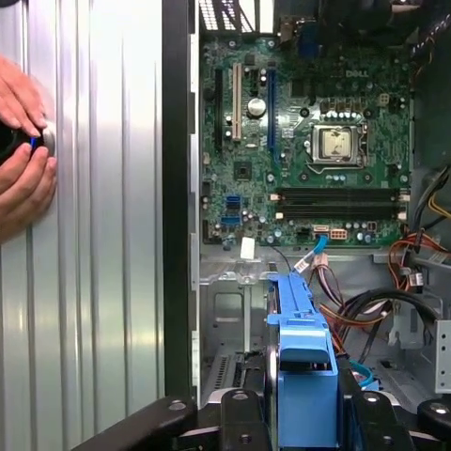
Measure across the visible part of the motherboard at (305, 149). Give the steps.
Physical size ≈ 22.3 cm
Edges: (305, 53), (305, 244)
Size in the image = 244 - 53 = 191 px
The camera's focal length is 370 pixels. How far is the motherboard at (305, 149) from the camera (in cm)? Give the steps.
Distance from the camera = focal length · physical size / size in the image = 370 · 22.3 / 191 = 43.2 cm
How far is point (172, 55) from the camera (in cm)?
27.5
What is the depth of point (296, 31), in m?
0.411
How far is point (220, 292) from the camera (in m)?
0.453
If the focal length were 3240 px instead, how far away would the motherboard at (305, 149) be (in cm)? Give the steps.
Distance from the camera = focal length · physical size / size in the image = 3240 · 22.3 / 191 = 378.3 cm
